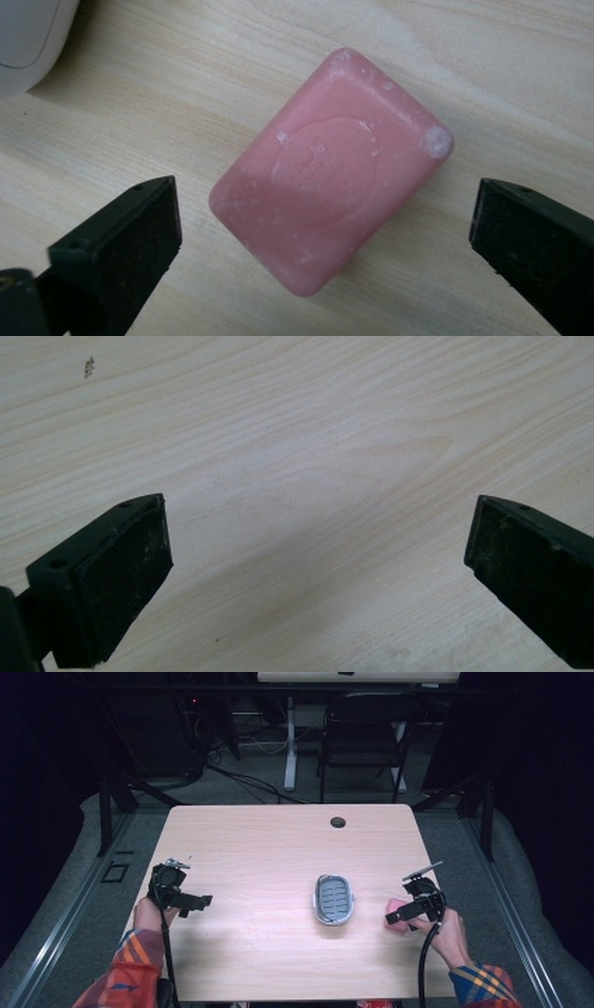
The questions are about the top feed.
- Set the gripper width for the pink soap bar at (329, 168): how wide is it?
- 5.1cm
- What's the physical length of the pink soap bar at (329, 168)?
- 7.4cm
